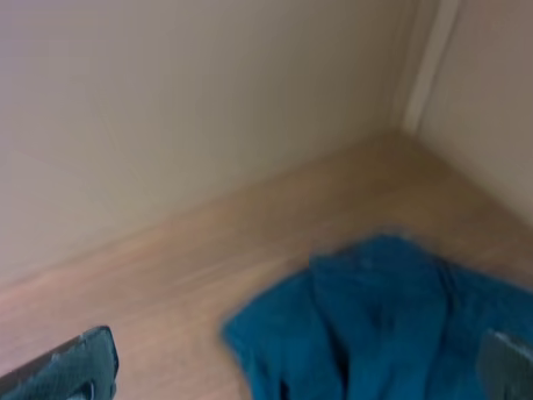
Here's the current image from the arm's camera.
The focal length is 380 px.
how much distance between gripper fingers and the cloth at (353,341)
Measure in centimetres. ~31.0 cm
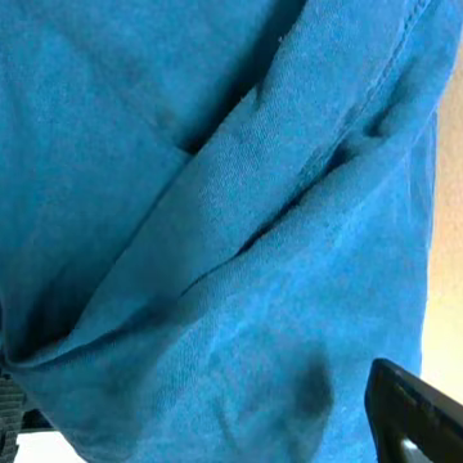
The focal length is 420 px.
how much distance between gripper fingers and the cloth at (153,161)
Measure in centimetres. ~5.7 cm
